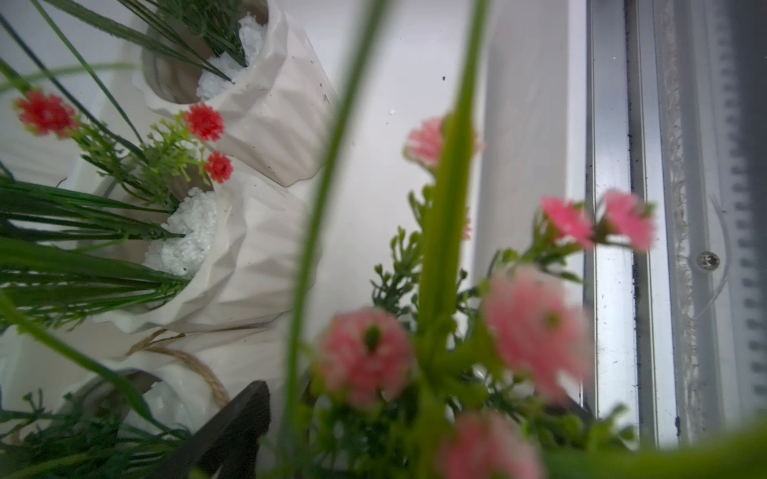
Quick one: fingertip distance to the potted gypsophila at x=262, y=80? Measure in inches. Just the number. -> 5.5
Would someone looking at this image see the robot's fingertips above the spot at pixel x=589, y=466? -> yes
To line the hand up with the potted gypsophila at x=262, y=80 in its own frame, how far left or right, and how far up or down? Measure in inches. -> left by 2.5, up by 3.7
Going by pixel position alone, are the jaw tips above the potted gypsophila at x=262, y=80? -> no
